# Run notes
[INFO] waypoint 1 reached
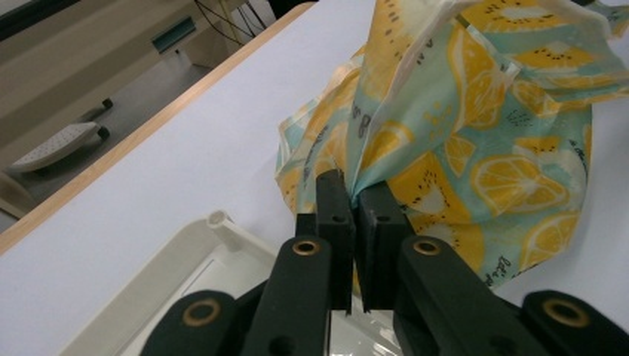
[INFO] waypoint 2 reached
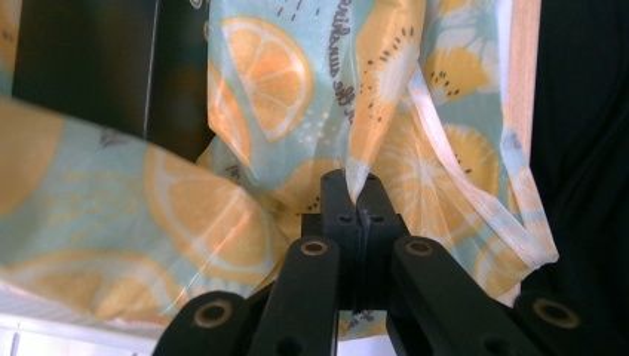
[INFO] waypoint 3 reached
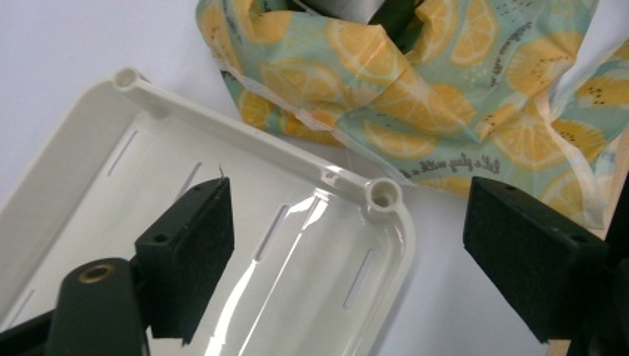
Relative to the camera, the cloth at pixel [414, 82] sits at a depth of 12.1 cm.
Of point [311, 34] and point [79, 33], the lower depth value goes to point [311, 34].
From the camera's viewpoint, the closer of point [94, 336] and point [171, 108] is point [94, 336].
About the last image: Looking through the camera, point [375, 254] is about 17.3 cm away.
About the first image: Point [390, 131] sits 11.1 cm from the camera.
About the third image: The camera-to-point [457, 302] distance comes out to 16.4 cm.
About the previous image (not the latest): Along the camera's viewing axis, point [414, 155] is 12.3 cm out.
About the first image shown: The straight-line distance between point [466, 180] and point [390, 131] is 6.5 cm.
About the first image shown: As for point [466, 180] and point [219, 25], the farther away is point [219, 25].
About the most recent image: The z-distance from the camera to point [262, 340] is 17.0 cm.
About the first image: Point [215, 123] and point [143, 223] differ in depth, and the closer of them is point [143, 223].
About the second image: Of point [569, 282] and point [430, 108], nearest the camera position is point [430, 108].
